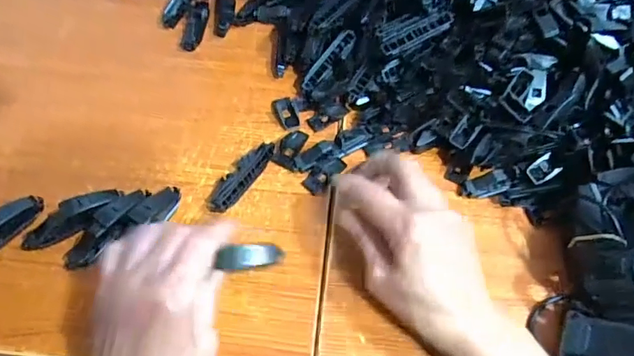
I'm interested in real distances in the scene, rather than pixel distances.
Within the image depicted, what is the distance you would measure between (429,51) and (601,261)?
9.26 inches

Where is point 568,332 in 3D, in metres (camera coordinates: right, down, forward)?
(0.173, 0.107, 0.330)

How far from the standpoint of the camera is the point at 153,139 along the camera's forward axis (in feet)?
1.493

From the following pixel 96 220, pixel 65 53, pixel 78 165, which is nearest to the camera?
pixel 96 220

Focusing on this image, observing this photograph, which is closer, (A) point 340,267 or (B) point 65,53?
(A) point 340,267

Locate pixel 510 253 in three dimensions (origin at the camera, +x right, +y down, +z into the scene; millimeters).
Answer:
(159, 61, 391)

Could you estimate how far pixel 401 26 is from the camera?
0.469 m

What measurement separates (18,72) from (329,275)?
0.391 m

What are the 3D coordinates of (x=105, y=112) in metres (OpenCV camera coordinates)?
(-0.212, -0.065, 0.478)

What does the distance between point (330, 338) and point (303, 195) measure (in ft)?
0.415

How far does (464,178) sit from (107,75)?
15.08 inches

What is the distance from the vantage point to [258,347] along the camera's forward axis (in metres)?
0.342

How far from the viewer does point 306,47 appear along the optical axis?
1.563ft

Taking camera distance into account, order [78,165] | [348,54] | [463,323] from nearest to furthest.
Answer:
[463,323] < [78,165] < [348,54]

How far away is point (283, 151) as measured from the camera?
0.439 meters

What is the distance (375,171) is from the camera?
1.207 feet

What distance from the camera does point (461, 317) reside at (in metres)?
0.303

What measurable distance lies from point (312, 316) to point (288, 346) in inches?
1.09

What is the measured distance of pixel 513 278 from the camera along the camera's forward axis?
1.237 feet

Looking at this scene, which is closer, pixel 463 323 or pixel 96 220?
pixel 463 323

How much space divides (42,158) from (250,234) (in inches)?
8.20

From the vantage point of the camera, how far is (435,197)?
0.337 metres

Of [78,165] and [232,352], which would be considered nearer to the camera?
[232,352]
